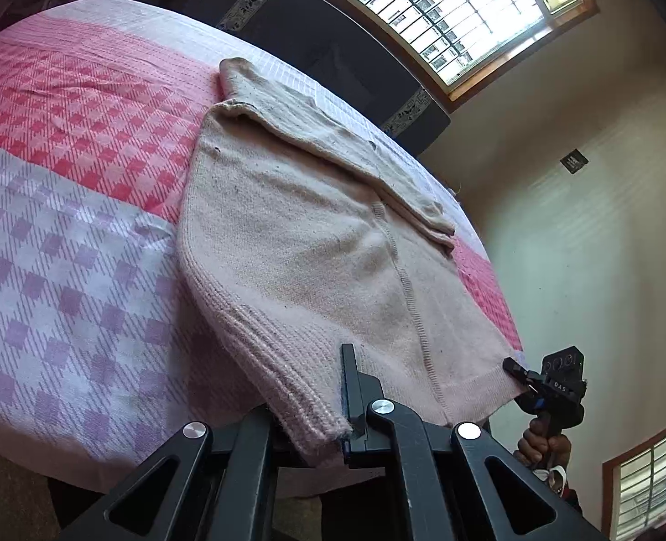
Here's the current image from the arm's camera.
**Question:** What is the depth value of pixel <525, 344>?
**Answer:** Approximately 53.8 inches.

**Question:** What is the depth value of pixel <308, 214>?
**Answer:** Approximately 9.9 inches.

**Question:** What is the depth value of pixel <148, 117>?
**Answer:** Approximately 6.9 inches.

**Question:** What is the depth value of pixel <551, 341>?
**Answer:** Approximately 49.0 inches.

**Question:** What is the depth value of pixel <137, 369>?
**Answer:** Approximately 3.9 inches.

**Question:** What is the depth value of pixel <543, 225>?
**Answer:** Approximately 56.8 inches.

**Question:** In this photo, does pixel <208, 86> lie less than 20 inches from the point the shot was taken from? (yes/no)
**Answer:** Yes.

